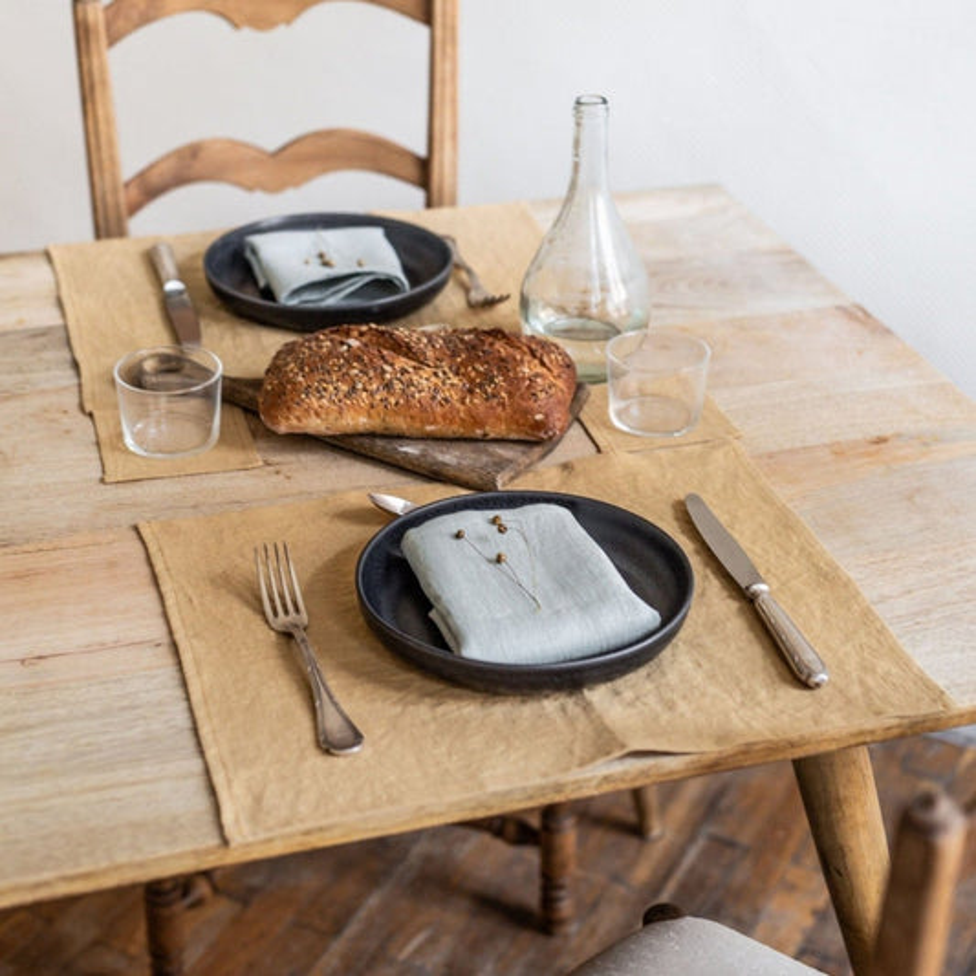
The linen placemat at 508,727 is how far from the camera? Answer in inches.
Close to 55.6 inches.
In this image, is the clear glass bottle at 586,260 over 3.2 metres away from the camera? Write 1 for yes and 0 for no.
0
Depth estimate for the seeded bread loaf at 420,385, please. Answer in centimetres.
I'd say 172.8 centimetres.
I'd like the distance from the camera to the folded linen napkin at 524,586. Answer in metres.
1.496 metres from the camera.
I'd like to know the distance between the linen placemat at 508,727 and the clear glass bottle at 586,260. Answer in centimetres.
Best guess: 57.5 centimetres.
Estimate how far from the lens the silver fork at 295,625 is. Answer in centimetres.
Around 149.9 centimetres.
